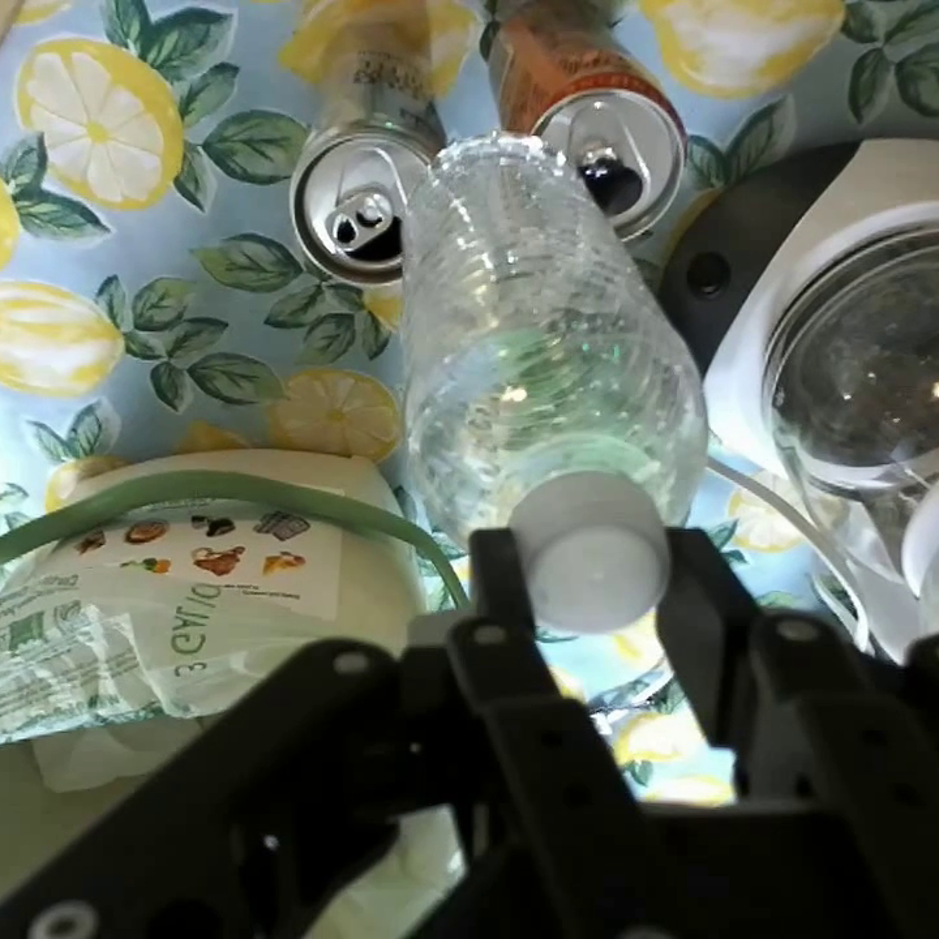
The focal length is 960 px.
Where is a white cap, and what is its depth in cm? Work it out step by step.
Pixel: (587, 526)
Endpoints: (572, 474), (616, 631)
Size in the image = √((616 - 572)² + (631 - 474)²) = 163 px
Actual size ≈ 2.9 cm
Distance = focal length · actual size / size in the image = 960 · 2.9 / 163 = 17.1 cm
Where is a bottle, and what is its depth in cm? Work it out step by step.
Pixel: (552, 376)
Endpoints: (405, 385), (699, 379)
Size in the image = √((699 - 405)² + (385 - 379)²) = 294 px
Actual size ≈ 6.5 cm
Distance = focal length · actual size / size in the image = 960 · 6.5 / 294 = 21.2 cm
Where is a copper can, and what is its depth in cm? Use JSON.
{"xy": [581, 99], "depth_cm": 30.9}
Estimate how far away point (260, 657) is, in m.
0.382
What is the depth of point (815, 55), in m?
0.446
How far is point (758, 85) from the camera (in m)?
0.453
